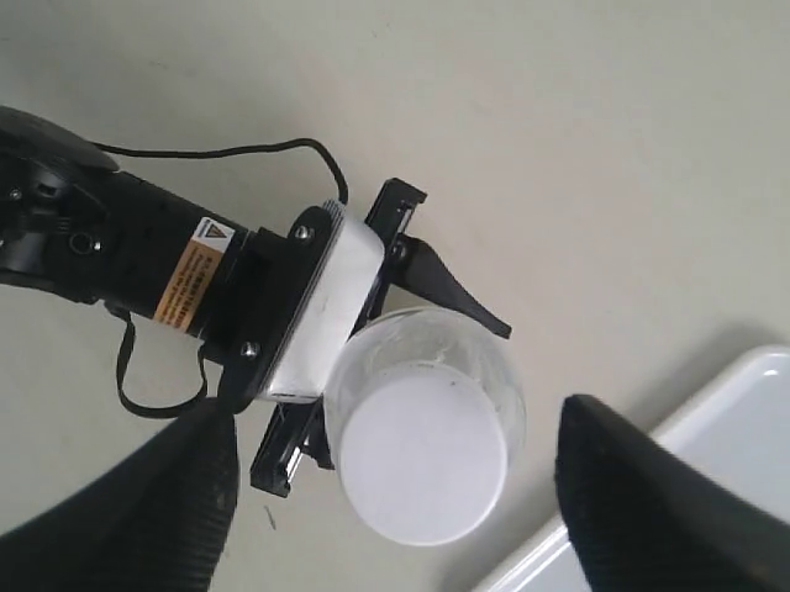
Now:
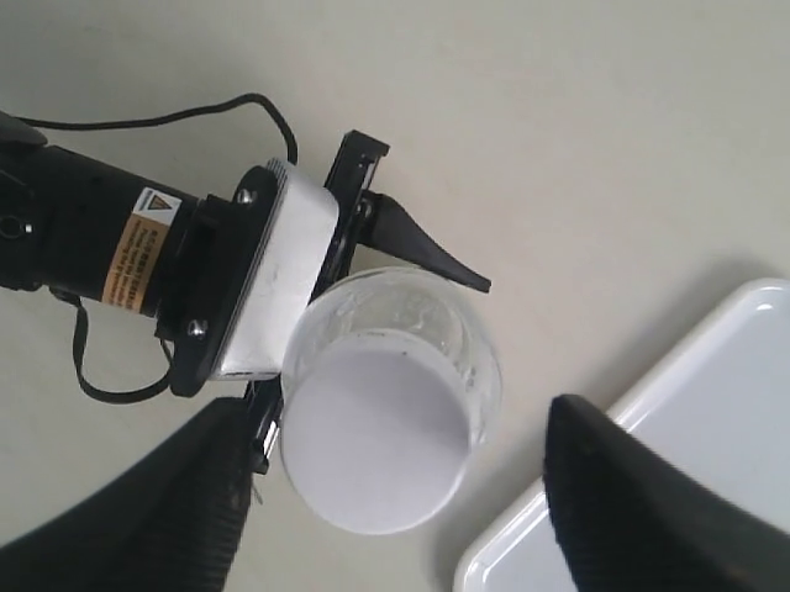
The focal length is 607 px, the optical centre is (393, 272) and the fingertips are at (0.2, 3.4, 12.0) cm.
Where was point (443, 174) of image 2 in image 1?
[472, 224]
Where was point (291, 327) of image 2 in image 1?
[335, 355]
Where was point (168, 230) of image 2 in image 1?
[221, 257]
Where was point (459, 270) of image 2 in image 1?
[483, 315]
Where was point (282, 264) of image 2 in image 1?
[331, 297]
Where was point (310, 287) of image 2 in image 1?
[353, 320]
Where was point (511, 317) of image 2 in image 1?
[531, 362]
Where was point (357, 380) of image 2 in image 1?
[409, 402]
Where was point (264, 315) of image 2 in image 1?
[311, 342]
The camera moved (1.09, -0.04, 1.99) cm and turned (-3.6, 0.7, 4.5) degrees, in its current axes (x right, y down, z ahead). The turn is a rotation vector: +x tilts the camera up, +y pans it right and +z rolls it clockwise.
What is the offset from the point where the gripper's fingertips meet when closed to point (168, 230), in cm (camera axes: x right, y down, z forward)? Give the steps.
Match in image 1: (221, 257)
Lens distortion: small
Without the rotation = (221, 257) rotated by (3.6, -0.7, -4.5) degrees = (210, 233)
Parallax in x = 210 − 168 = 42 px
Pixels from centre = 210 − 393 = -183 px
Depth = (focal length × move right − pixels from centre × move ahead) ÷ parallax = (607 × 1.09 − (-183) × 1.99) ÷ 42 = (661.63 − (-364.17)) ÷ 42 = 1025.8 ÷ 42 = 24.4 cm
Right of the camera = (x − centre x) × depth ÷ focal length = (168 − 393) × 24.4 ÷ 607 = -9.0 cm
Down from the camera = (y − centre y) × depth ÷ focal length = (230 − 272) × 24.4 ÷ 607 = -1.7 cm
Offset = (right, down, depth) − fingertips = (-9.0, -1.7, 24.4) − (0.2, 3.4, 12.0) = (-9.2, -5.1, 12.4) cm
Between the fingers? no
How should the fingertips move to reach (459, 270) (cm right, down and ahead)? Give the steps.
Match in image 1: (483, 315)
Lens distortion: small
Without the rotation = (483, 315) rotated by (3.6, -0.7, -4.5) degrees = (477, 270)
Parallax in x = 477 − 459 = 18 px
Pixels from centre = 477 − 393 = 84 px
Depth = (focal length × move right − pixels from centre × move ahead) ÷ parallax = (607 × 1.09 − 84 × 1.99) ÷ 18 = (661.63 − 167.16) ÷ 18 = 494.47 ÷ 18 = 27.5 cm
Right of the camera = (x − centre x) × depth ÷ focal length = (459 − 393) × 27.5 ÷ 607 = 3.0 cm
Down from the camera = (y − centre y) × depth ÷ focal length = (270 − 272) × 27.5 ÷ 607 = -0.1 cm
Offset = (right, down, depth) − fingertips = (3.0, -0.1, 27.5) − (0.2, 3.4, 12.0) = (2.8, -3.5, 15.5) cm
Between the fingers? no
